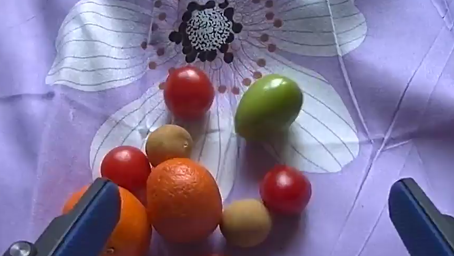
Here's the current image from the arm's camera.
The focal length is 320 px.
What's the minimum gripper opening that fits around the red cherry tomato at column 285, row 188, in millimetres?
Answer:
approx. 26 millimetres
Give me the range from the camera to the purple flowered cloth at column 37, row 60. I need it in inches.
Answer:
approx. 7.6 inches
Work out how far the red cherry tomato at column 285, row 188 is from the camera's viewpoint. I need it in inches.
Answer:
approx. 6.2 inches
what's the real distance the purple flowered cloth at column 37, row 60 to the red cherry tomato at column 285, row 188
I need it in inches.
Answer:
approx. 7.6 inches
